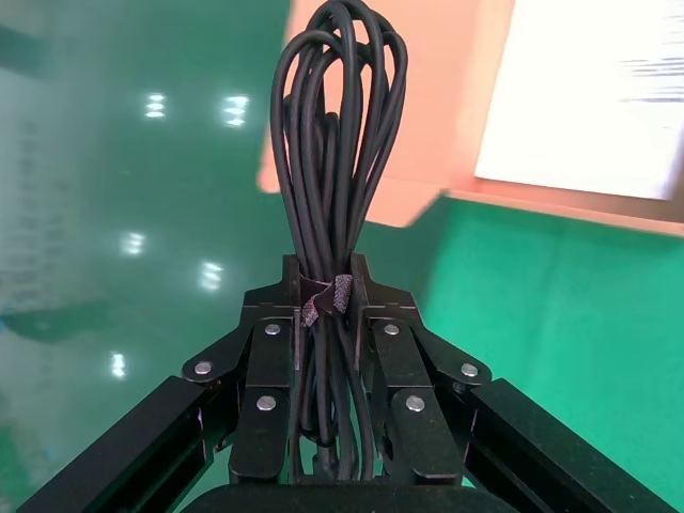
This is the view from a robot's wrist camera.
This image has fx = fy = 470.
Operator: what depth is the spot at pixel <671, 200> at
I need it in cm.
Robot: 35.8cm.
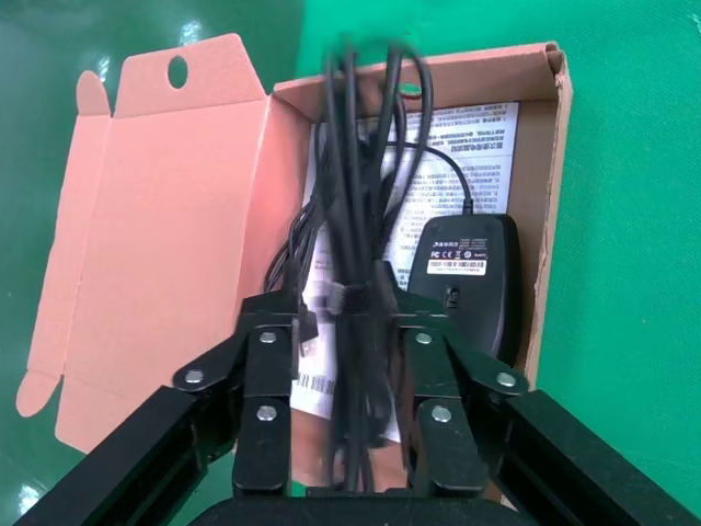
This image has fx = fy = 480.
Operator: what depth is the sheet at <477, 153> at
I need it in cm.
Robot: 27.0cm.
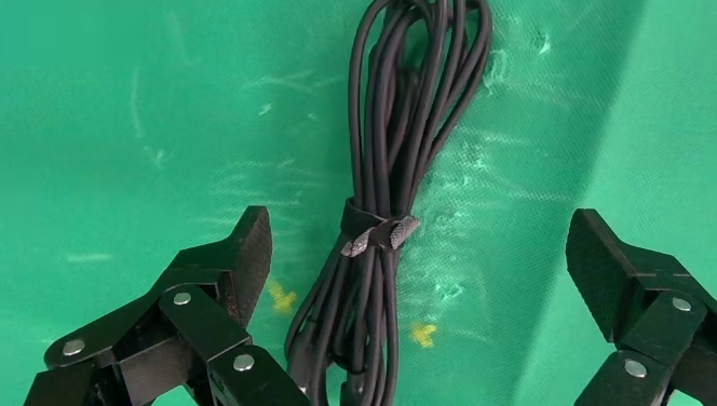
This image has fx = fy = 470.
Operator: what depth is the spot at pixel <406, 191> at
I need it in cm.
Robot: 16.8cm.
